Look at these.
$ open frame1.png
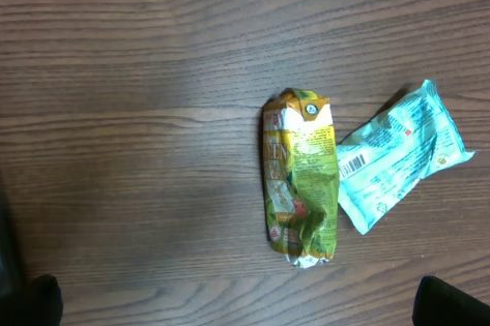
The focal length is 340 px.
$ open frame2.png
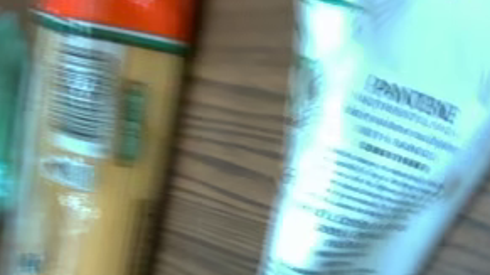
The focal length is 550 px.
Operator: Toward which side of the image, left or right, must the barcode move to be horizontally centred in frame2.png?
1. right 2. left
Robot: 1. right
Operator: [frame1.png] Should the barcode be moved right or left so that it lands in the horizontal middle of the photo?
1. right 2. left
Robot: 2. left
